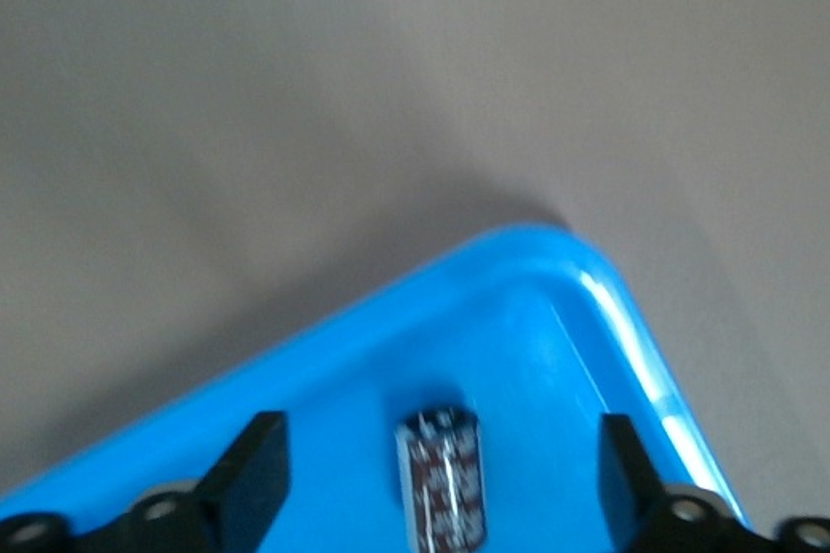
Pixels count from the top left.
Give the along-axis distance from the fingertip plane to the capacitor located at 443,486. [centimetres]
4.4
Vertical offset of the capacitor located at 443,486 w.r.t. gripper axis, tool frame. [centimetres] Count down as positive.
+3.2
